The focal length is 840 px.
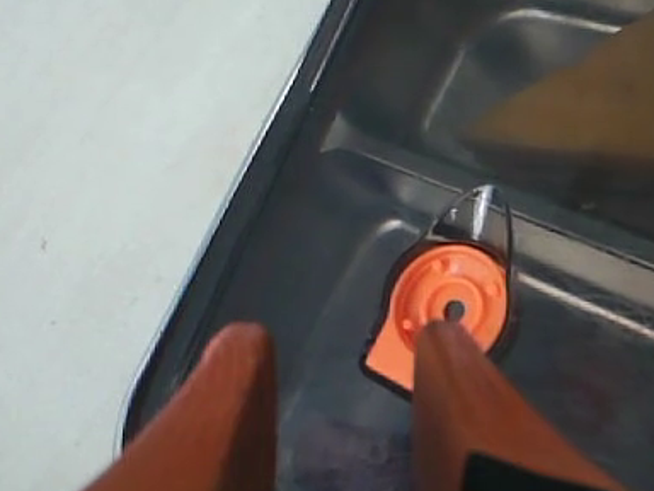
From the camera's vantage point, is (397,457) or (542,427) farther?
(397,457)

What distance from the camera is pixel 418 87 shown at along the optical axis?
0.289 metres

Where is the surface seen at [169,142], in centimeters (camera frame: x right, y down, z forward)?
(-6.9, -4.5, 36.3)

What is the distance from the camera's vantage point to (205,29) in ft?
1.219

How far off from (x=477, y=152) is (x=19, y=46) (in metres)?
0.273

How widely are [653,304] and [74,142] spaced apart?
0.875 feet

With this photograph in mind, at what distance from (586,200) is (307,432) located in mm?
117

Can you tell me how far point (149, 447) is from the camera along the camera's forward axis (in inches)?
3.39

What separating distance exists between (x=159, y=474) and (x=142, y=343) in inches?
10.44

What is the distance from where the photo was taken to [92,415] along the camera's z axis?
341 mm

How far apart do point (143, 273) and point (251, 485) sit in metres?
0.259

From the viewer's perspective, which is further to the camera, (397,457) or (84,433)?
(84,433)

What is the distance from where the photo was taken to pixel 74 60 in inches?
16.15

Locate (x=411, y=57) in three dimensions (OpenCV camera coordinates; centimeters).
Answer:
(3.0, -6.6, 28.8)

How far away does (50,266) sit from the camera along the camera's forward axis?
377 mm

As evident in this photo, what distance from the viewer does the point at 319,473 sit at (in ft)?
0.912

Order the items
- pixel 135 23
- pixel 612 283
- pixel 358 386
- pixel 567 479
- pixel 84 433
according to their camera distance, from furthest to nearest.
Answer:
pixel 135 23
pixel 84 433
pixel 358 386
pixel 612 283
pixel 567 479

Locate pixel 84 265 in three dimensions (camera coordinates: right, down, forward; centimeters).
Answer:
(-10.5, 0.8, 36.7)

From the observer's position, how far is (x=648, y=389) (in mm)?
242

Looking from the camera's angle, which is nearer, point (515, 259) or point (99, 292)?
point (515, 259)

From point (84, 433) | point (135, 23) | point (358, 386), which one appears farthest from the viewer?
point (135, 23)

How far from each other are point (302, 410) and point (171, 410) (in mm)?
194

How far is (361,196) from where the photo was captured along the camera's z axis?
0.280 m
